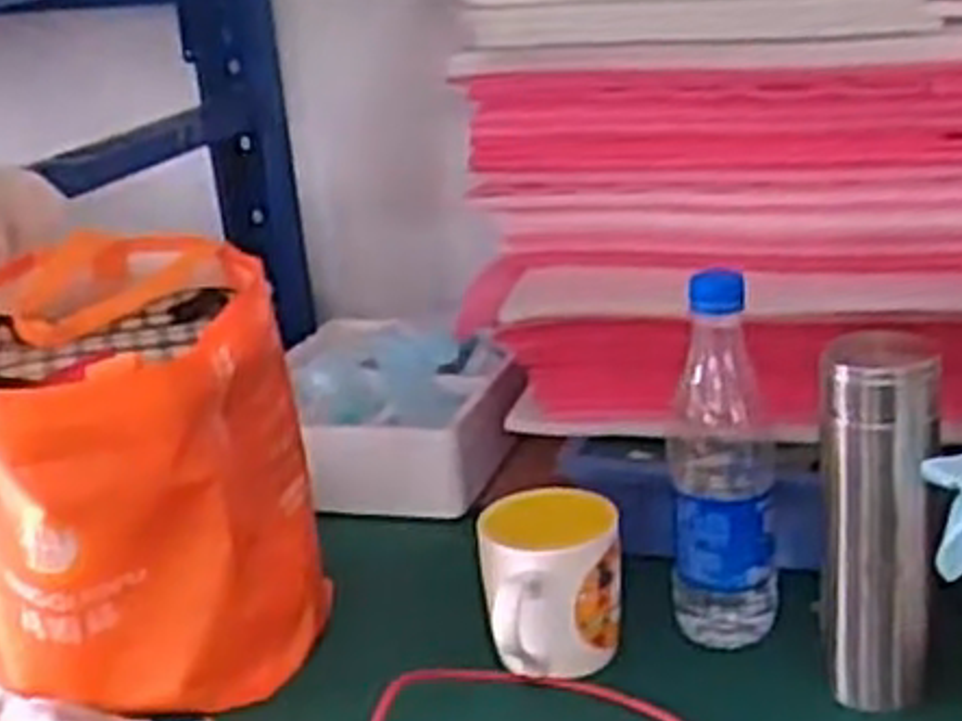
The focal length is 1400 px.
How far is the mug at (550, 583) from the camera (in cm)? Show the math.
Opposite edges: (551, 487), (551, 678)
True span ≈ 11.3 cm
Apparent span = 678 - 487 = 191 px
Distance = focal length * true span / apparent span = 1400 * 11.3 / 191 = 82.8 cm
